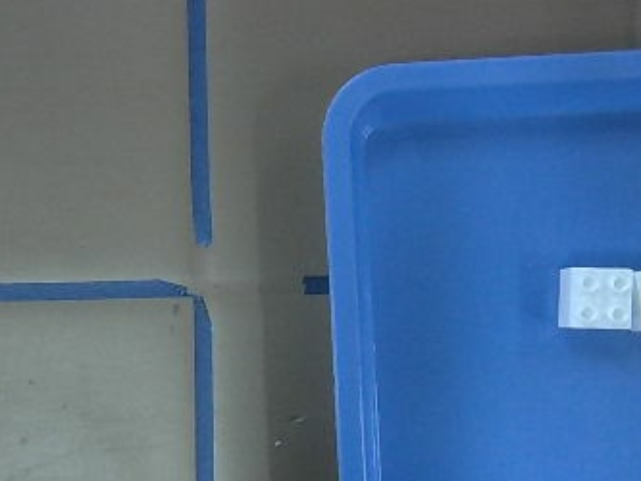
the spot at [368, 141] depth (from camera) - 50 centimeters.
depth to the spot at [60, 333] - 48 centimeters.
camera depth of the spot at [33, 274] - 49 centimeters.
